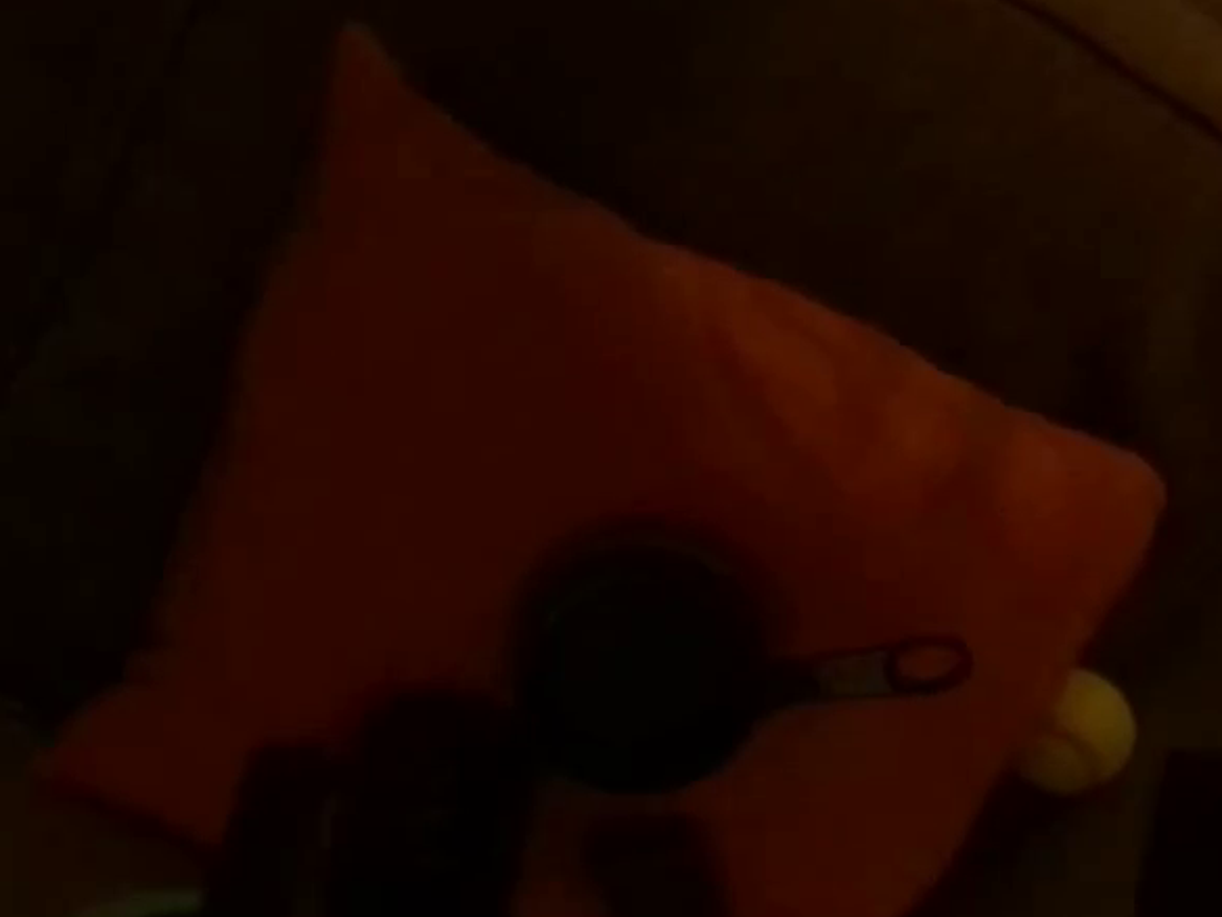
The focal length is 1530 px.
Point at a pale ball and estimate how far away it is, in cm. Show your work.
Pixel: (1080, 731)
Edges: (1052, 795), (1116, 687)
Size in pixels = √((1116 − 1052)² + (795 − 687)²) = 126 px
Physical size ≈ 6.3 cm
Depth = focal length × physical size / size in pixels = 1530 × 6.3 / 126 = 76.5 cm
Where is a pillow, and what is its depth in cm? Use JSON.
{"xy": [517, 377], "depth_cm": 63.8}
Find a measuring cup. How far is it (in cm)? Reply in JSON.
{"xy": [647, 664], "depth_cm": 62.5}
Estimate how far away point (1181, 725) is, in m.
0.780
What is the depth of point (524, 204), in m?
0.640
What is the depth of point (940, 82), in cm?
70.4
